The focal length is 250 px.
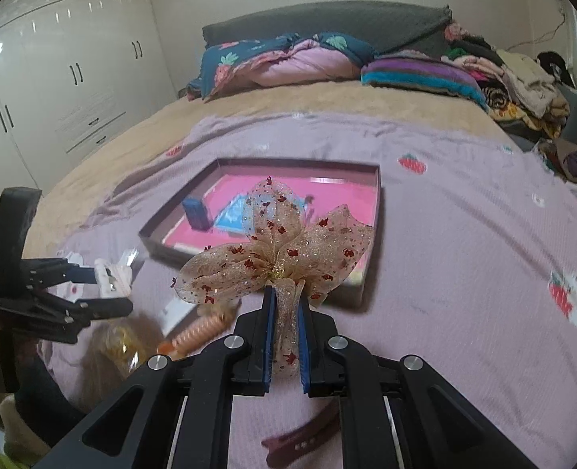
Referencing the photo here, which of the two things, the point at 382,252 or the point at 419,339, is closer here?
the point at 419,339

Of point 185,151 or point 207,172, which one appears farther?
point 185,151

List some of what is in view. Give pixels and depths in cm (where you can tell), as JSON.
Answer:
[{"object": "dark red hair clip", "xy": [306, 443], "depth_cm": 13.8}, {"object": "glittery organza bow", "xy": [274, 255], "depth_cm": 14.0}, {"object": "orange spiral hair tie", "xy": [197, 329]}]

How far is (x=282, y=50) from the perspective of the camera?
3.497 feet

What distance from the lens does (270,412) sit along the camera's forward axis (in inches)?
6.59

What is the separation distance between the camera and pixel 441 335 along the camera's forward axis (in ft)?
0.60

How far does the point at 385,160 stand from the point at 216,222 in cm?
31.7

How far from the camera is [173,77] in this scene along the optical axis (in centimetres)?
226.1

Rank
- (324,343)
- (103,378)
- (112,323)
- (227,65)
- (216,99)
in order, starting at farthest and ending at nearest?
(216,99), (227,65), (112,323), (103,378), (324,343)

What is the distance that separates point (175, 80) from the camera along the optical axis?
2289 millimetres

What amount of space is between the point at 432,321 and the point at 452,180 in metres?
0.27

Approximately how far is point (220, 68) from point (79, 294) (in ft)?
4.25

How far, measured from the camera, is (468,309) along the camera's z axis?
194 millimetres

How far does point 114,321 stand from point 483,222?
1.706 ft

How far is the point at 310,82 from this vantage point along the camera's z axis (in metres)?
1.13

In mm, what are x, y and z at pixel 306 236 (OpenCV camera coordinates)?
(10, 1, 137)

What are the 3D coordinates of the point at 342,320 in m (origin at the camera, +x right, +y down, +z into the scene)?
(0.052, 0.082, 0.221)

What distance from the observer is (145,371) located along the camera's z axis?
56mm
